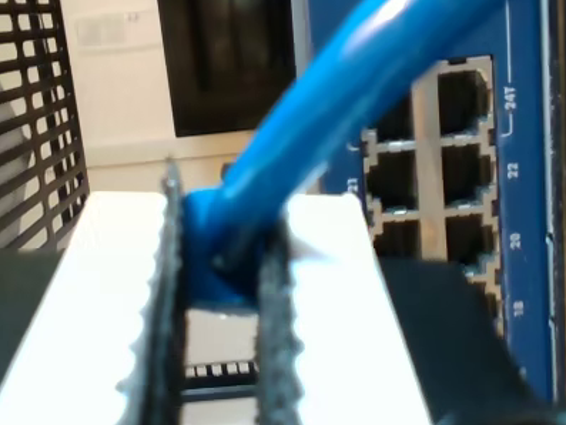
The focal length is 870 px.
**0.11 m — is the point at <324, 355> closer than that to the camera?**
Yes

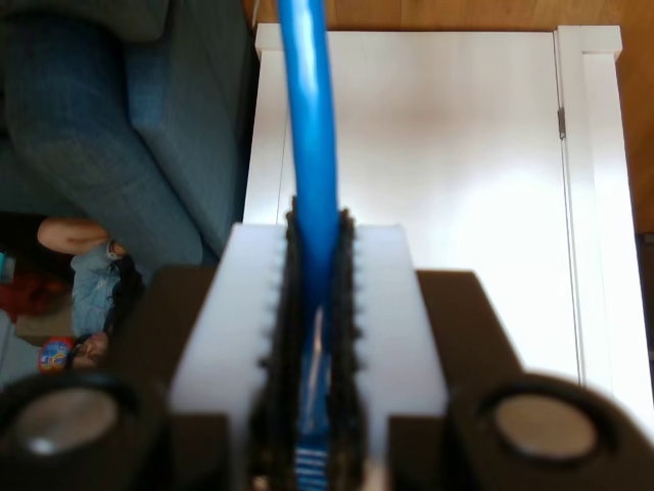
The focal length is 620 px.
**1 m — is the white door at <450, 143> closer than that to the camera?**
No

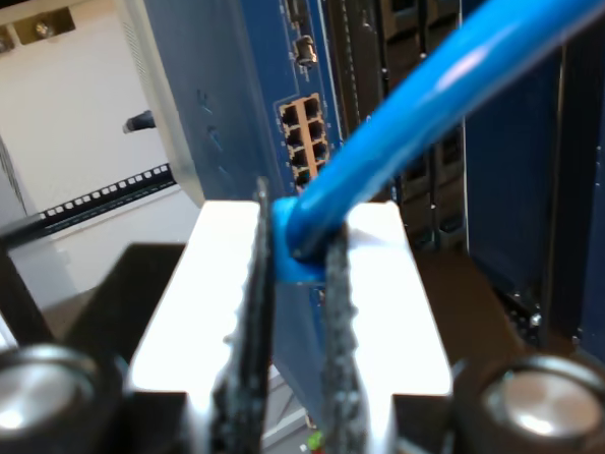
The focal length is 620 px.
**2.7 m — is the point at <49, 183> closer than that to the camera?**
No

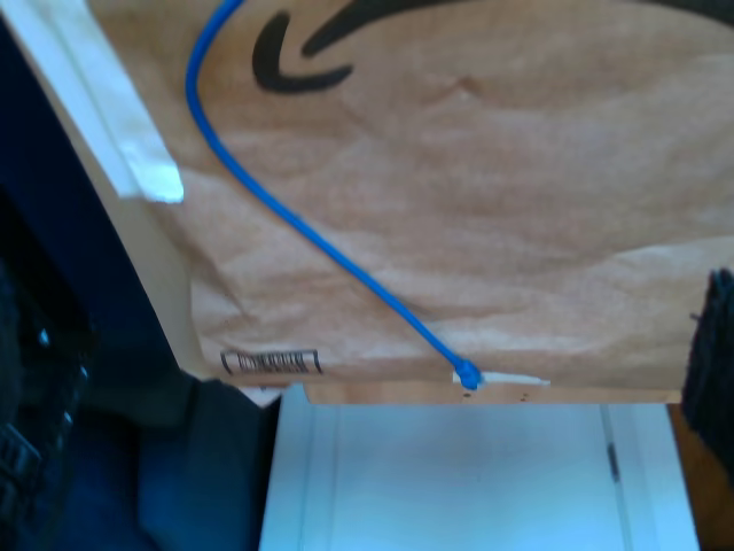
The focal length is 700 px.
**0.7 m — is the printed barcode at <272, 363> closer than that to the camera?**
Yes

